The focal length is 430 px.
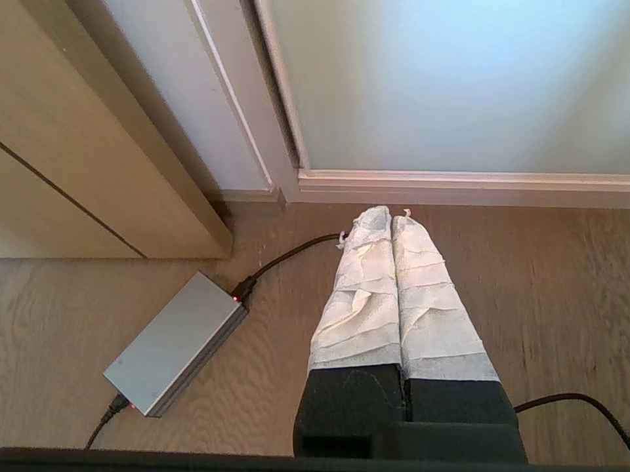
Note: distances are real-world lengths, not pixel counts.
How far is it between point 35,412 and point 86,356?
10.9 centimetres

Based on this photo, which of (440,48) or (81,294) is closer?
(440,48)

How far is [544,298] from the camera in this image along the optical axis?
2.279 ft

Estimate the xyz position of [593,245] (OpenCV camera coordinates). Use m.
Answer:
(0.500, 0.017, 0.725)

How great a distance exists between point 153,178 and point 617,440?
747 mm

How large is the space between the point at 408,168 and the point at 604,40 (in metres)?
0.338

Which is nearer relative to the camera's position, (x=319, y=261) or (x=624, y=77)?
(x=624, y=77)

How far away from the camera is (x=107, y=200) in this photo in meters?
0.588

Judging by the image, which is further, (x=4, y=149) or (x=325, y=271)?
(x=325, y=271)

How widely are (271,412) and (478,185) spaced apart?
516 millimetres

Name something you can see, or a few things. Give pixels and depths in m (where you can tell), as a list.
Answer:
- flat grey metal box (174, 345): 0.687 m
- black cable (283, 259)

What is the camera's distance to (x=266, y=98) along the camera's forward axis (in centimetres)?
57.7

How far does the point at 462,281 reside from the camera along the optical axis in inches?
28.54

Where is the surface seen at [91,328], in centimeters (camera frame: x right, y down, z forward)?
(-39.0, 16.3, 77.4)

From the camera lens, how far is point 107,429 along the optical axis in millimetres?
692

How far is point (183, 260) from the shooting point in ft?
2.638

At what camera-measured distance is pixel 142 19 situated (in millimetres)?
459

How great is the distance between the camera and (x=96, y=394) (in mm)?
722
